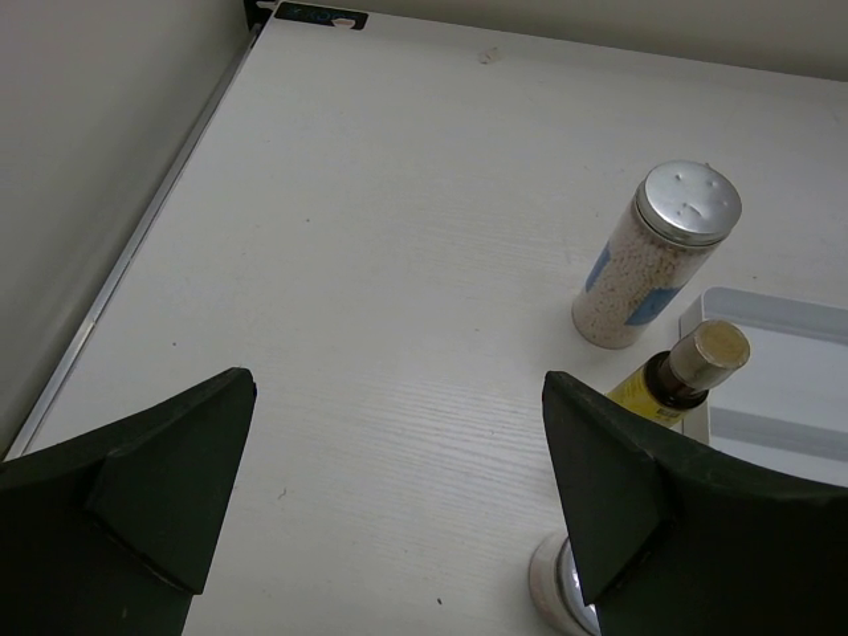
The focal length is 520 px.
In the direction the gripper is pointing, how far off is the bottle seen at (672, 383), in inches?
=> 2.8 inches
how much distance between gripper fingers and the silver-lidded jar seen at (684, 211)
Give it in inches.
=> 9.2 inches
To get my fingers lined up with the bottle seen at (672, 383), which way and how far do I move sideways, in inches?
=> Right: 5.7 inches
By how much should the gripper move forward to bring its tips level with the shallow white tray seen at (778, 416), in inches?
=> 4.4 inches
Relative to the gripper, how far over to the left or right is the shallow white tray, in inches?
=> Right: 11.1 inches
